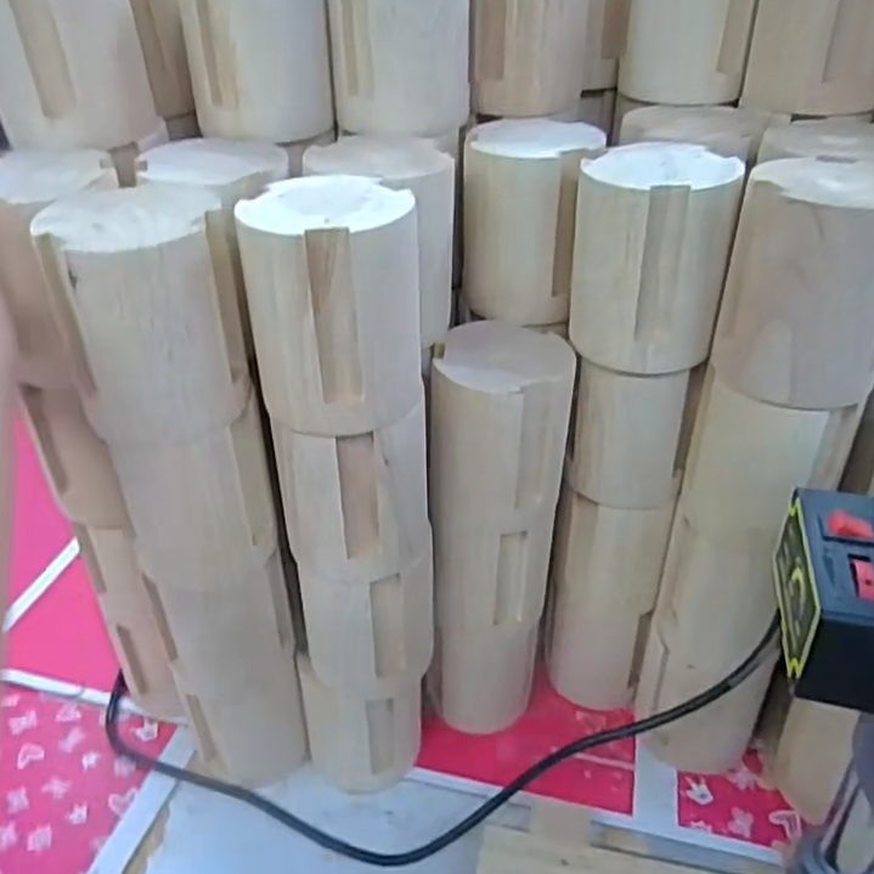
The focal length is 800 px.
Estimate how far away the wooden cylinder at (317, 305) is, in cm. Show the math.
Edges: (327, 175), (327, 436)
True span ≈ 12.3 cm
Span in pixels = 436 − 175 = 261 px
Depth = focal length × true span ÷ span in pixels = 800 × 12.3 ÷ 261 = 37.7 cm
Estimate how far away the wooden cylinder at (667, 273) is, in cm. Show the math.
Edges: (653, 142), (653, 376)
True span ≈ 12.4 cm
Span in pixels = 376 − 142 = 234 px
Depth = focal length × true span ÷ span in pixels = 800 × 12.4 ÷ 234 = 42.4 cm
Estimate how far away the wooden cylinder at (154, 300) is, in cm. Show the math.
Edges: (123, 188), (172, 441)
True span ≈ 12.0 cm
Span in pixels = √((172 − 123)² + (441 − 188)²) = 258 px
Depth = focal length × true span ÷ span in pixels = 800 × 12.0 ÷ 258 = 37.2 cm
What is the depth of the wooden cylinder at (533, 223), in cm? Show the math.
Edges: (533, 119), (533, 326)
True span ≈ 12.1 cm
Span in pixels = 326 − 119 = 207 px
Depth = focal length × true span ÷ span in pixels = 800 × 12.1 ÷ 207 = 46.8 cm
